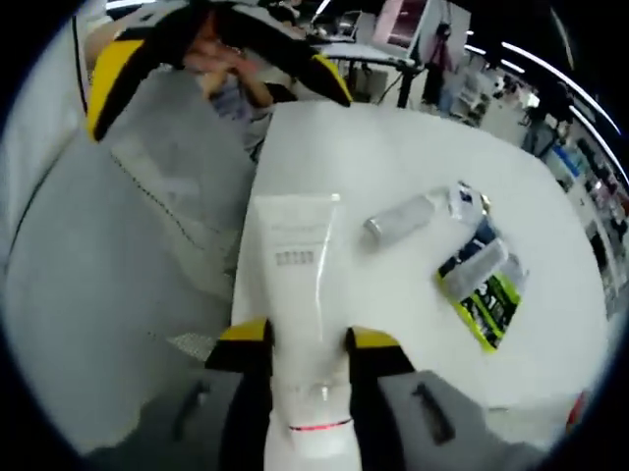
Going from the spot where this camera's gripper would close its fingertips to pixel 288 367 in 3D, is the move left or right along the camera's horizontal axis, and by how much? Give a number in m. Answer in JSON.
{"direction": "left", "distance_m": 0.025}

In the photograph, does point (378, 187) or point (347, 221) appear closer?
point (347, 221)

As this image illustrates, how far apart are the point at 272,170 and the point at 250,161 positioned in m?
0.039

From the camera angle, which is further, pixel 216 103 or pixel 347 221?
pixel 216 103

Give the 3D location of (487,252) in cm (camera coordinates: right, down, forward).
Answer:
(17.7, 1.8, 15.2)

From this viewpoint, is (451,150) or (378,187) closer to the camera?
(378,187)

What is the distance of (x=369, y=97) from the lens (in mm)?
1594

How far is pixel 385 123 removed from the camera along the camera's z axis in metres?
0.355

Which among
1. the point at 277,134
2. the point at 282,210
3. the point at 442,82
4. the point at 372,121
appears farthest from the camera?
the point at 442,82

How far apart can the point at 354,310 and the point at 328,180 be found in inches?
6.18

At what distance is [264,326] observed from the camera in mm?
98

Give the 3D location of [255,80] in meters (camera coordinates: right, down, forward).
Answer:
(-0.241, -0.640, 0.656)

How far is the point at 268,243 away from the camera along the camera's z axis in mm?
124

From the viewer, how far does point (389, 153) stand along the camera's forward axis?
28.8cm

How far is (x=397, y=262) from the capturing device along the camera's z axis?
18.3 cm

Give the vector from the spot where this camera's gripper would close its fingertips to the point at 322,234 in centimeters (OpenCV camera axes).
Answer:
(-0.5, -5.6, 0.1)

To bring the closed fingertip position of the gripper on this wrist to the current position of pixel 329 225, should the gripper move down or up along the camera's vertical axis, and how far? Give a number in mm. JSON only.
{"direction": "up", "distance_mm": 61}

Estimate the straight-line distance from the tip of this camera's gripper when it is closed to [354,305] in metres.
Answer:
0.041

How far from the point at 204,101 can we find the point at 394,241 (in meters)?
0.270

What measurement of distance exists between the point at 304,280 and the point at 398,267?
0.106 metres

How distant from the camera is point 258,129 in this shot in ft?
2.292

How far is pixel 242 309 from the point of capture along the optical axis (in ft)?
0.518

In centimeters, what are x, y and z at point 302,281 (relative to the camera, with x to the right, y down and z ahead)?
(-0.6, 2.7, 11.7)

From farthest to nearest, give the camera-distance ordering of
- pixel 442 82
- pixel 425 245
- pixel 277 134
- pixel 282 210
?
pixel 442 82 → pixel 277 134 → pixel 425 245 → pixel 282 210

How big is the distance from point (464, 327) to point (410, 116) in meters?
0.461

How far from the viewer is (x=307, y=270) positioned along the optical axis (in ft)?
0.393

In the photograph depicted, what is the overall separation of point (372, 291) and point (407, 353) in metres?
0.063
